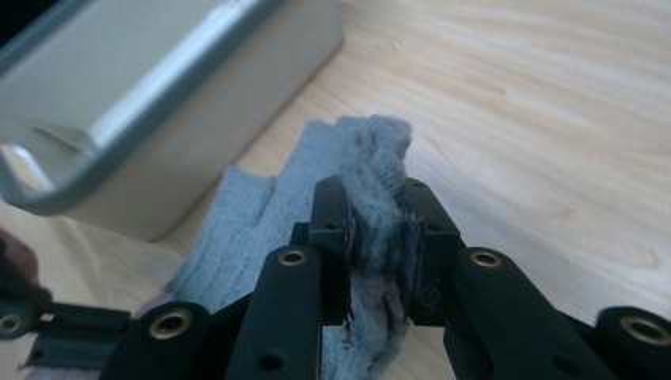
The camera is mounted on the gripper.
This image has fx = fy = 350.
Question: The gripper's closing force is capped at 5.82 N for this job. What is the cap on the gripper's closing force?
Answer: The closing force is capped at 5.82 N.

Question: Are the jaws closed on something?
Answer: Yes, they are.

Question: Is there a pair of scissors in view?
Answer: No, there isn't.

Question: Guess how far the tub at pixel x=159, y=95 is from the lens.
Answer: 19.4 cm

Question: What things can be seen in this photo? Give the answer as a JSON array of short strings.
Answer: ["black gripper jaws", "grey knitted fabric item", "white tub with a grey-blue rim", "light wood-grain surface"]

